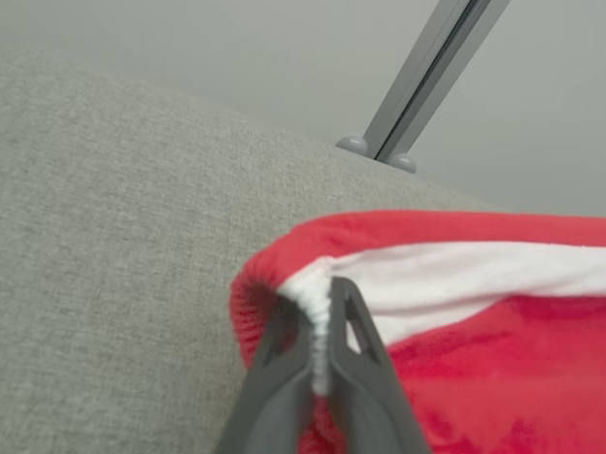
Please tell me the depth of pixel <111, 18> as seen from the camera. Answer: Roughly 489 millimetres
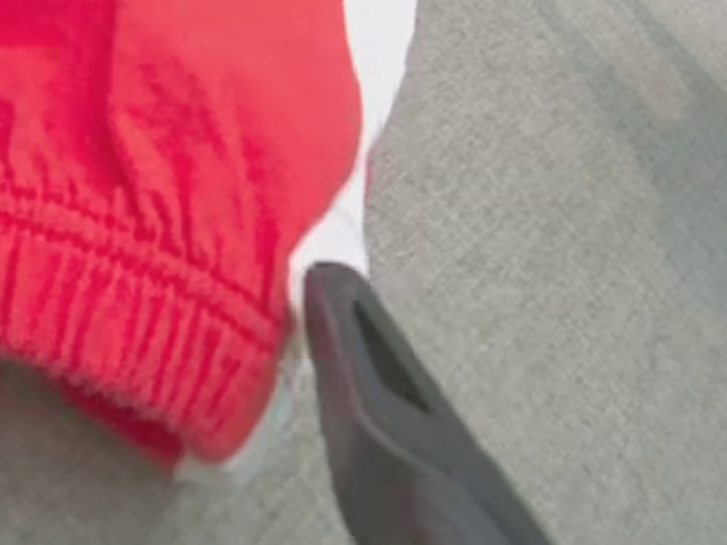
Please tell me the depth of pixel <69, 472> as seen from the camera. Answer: Roughly 109 millimetres
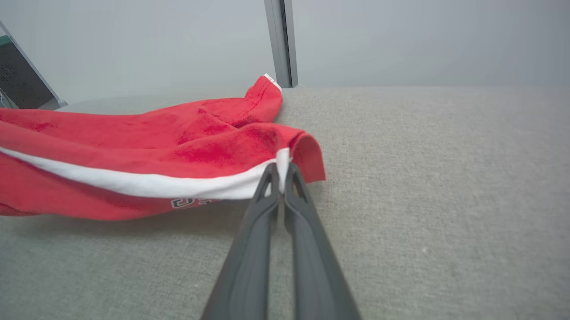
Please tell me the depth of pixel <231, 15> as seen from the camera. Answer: Roughly 550 millimetres
